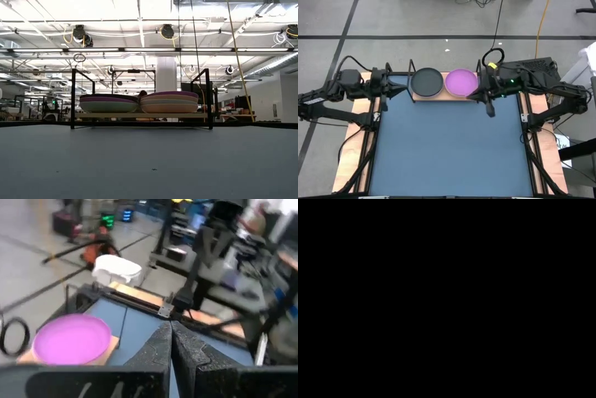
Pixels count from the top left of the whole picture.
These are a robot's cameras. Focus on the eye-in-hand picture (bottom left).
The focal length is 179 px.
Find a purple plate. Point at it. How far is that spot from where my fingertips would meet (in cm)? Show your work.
Where the fingertips would meet: pixel (171, 331), depth ≈ 11.0 cm
Purple plate: pixel (72, 339), depth ≈ 52.0 cm
Forward = object depth - fingertip depth = 52.0 - 11.0 = 41.0 cm
Right of the fingertips ≈ -25.3 cm
Down from the fingertips ≈ 9.5 cm
Distance = √(forward² + right² + down²) = √(41.0² + (-25.3)² + 9.5²) = 49.1 cm
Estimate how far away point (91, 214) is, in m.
3.66
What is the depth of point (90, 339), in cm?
52.8
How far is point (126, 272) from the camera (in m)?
1.69
